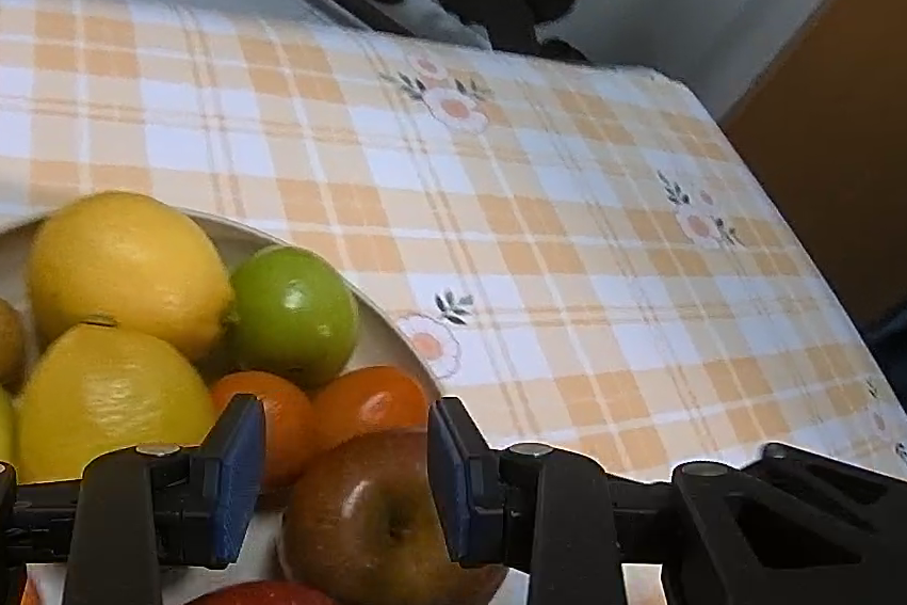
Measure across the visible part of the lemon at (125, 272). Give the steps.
True span ≈ 6.0 cm
Edge pixels: (28, 263), (228, 283)
Span in the image = √((228 - 28)² + (283 - 263)²) = 201 px
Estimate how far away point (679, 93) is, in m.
0.587
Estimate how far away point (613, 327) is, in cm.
36.7
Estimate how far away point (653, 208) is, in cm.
44.9
